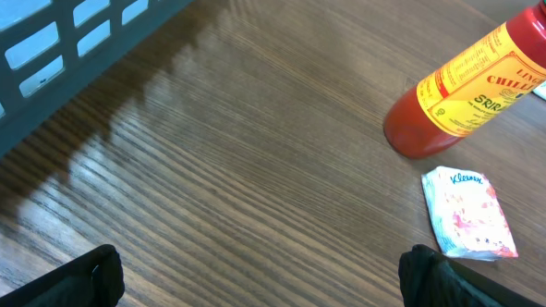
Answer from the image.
Input: Determine whether pixel column 490, row 238 is positioned at a distance of less than 3.7 inches from the camera.
Output: No
Input: How far away from the viewer does pixel column 521, row 214 sit, in inches?
Output: 12.0 inches
Input: Could you estimate how far pixel column 362, row 185 is from the camera, in inches?
Output: 10.0 inches
Input: Distance from camera: which is greater, pixel column 457, row 26 or pixel column 65, row 166?
Output: Pixel column 457, row 26
Input: What distance is pixel column 291, row 243 from the camera at, in inches?
Output: 8.2 inches
Input: In three-dimensional space, how far apart are pixel column 362, row 185 and pixel column 291, row 243, in inches?
Output: 3.3 inches
